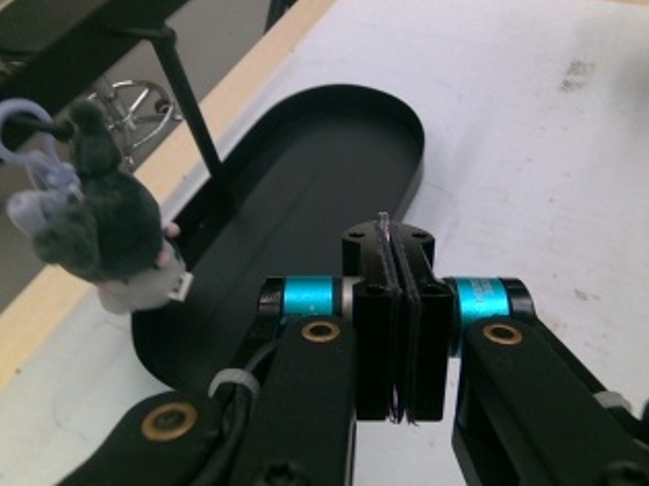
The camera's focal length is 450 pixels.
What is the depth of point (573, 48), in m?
0.46
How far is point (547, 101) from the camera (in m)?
0.42
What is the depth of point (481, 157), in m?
0.39
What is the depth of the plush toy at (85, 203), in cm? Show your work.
Physical size ≈ 5.7 cm
Edges: (32, 239), (128, 175)
Size in the image = √((128 − 32)² + (239 − 175)²) = 115 px
Distance from the camera = focal length × physical size / size in the image = 450 × 5.7 / 115 = 22.3 cm
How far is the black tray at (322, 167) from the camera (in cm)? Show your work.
Physical size ≈ 29.2 cm
Edges: (138, 352), (399, 101)
Size in the image = √((399 − 138)² + (352 − 101)²) = 362 px
Distance from the camera = focal length × physical size / size in the image = 450 × 29.2 / 362 = 36.3 cm
